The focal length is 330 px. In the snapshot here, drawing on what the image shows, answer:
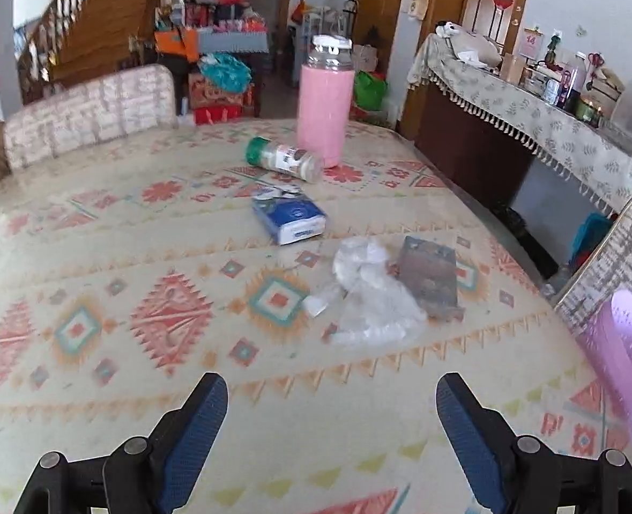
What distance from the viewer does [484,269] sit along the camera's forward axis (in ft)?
1.076

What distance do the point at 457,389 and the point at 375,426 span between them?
0.127 metres

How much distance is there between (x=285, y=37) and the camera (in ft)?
12.112

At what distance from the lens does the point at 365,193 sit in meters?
0.414

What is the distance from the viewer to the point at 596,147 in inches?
27.05

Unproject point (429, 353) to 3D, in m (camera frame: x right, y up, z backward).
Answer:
(0.090, -0.076, -0.243)

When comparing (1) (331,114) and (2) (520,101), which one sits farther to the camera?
(2) (520,101)

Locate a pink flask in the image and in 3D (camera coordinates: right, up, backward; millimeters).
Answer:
[322,110], at (7, 190, -397)

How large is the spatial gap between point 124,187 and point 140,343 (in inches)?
10.66

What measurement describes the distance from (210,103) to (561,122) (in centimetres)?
227.1

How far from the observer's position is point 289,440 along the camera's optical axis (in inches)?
7.33

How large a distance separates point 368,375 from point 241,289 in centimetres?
12.9

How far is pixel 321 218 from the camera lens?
32.8 cm

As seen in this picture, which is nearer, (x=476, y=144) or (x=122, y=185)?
(x=122, y=185)

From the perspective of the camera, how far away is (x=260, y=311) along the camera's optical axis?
0.263m

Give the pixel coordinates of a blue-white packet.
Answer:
(289,214)

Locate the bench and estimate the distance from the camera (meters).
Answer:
[91,118], 0.528 meters

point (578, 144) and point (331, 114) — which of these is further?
point (578, 144)

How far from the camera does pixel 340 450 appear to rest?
0.599 feet

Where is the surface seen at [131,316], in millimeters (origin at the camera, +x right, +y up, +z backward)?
(-158, -47, -246)
